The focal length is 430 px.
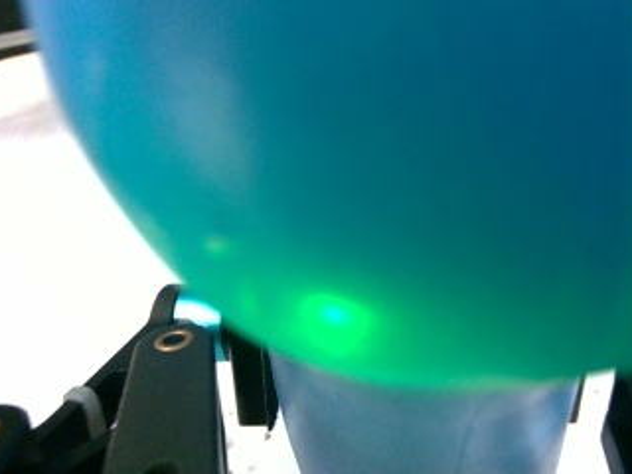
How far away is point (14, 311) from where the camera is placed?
21.1 centimetres

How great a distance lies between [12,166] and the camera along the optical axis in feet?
1.005

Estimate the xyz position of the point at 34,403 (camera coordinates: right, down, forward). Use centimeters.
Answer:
(-10.9, 6.5, 17.4)

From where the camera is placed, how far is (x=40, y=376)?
0.183 metres

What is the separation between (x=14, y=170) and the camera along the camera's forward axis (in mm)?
302

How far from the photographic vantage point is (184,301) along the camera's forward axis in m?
0.092

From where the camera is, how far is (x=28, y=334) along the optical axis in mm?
200

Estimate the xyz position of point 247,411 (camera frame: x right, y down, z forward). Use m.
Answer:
(-0.014, 0.037, 0.091)

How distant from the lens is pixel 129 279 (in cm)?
21.5

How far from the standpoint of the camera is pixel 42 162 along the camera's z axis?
30.5 centimetres

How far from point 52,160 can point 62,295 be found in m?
0.135

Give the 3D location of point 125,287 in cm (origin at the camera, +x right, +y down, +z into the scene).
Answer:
(-9.1, 2.4, 21.2)

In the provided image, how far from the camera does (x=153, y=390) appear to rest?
0.063 metres
